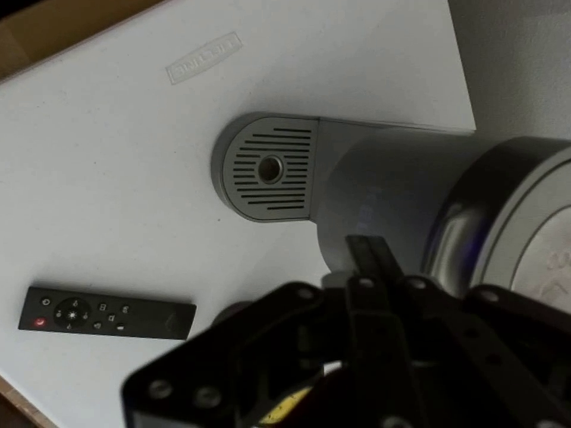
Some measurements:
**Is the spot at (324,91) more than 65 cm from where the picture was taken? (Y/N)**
N

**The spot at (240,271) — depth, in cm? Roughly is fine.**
48

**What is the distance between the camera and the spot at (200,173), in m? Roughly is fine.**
0.43

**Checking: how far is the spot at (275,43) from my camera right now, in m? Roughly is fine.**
0.43

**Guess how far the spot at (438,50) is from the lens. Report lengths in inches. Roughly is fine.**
21

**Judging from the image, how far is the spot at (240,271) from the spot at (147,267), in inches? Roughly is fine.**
4

